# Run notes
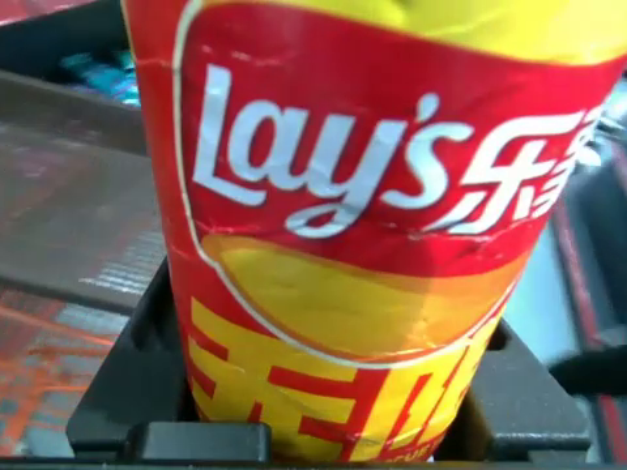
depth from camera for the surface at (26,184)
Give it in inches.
approximately 22.8 inches

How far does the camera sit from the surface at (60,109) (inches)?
approximately 24.5 inches

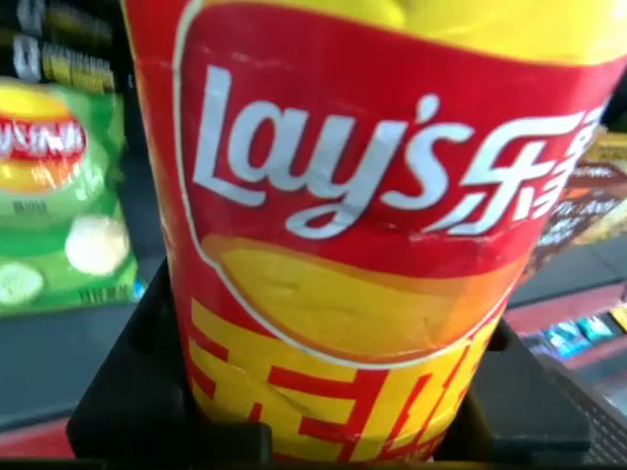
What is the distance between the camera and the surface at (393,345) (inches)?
approximately 2.3 inches

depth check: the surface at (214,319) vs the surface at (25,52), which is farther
the surface at (25,52)

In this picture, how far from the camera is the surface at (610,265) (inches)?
approximately 25.4 inches

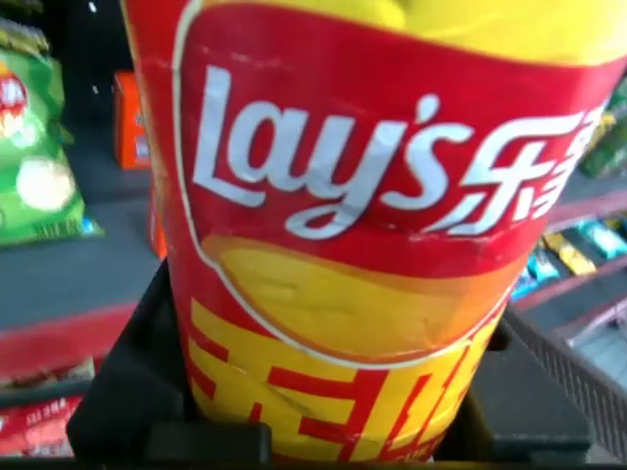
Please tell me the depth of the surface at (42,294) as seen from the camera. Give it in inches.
approximately 13.4 inches

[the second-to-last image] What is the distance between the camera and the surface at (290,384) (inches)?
approximately 2.5 inches

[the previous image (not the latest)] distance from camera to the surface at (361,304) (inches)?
approximately 2.2 inches

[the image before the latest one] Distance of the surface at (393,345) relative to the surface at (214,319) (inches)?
approximately 1.0 inches

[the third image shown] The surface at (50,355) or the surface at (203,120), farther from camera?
the surface at (50,355)

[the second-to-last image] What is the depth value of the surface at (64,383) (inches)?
approximately 11.1 inches

